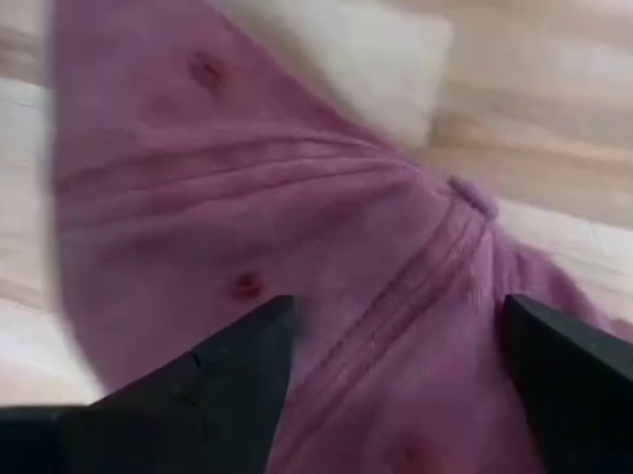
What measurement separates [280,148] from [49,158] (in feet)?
0.309

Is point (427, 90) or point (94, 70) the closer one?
point (427, 90)

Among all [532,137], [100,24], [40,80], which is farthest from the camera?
[40,80]

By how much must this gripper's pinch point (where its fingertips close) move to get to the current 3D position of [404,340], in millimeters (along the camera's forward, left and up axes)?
(14, -2, -11)

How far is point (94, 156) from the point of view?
0.156 meters

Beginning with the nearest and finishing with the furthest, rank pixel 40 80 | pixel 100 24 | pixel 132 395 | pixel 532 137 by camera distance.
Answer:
pixel 132 395, pixel 532 137, pixel 100 24, pixel 40 80

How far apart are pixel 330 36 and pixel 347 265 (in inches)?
2.64

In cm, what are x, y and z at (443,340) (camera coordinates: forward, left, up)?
(11.8, -3.6, -2.9)

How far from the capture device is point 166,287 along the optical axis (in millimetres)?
158

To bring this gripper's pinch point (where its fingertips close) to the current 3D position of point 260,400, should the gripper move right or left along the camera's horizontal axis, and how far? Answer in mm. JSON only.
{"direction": "left", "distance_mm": 34}

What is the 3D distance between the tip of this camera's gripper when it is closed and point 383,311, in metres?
0.016

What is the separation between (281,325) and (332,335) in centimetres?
3.9

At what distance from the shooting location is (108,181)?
15.6 cm

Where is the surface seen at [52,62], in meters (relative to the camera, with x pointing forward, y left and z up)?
(0.156, 0.090, 0.060)

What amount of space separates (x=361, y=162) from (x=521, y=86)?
4.9 cm

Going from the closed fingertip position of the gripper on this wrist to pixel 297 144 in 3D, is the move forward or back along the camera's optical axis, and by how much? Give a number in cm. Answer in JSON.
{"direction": "forward", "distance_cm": 2.3}

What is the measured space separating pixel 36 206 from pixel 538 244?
0.191m

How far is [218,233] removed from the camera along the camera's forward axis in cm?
14.2

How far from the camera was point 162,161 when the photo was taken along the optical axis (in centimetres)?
14.6

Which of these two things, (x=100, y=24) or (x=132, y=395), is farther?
(x=100, y=24)

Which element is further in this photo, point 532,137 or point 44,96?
point 44,96

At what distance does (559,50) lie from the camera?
0.104m

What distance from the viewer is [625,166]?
0.107m

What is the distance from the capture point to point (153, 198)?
150mm

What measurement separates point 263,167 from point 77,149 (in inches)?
2.81

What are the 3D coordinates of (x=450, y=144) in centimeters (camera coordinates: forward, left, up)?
(12.1, -3.9, 2.7)

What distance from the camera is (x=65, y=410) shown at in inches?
1.48
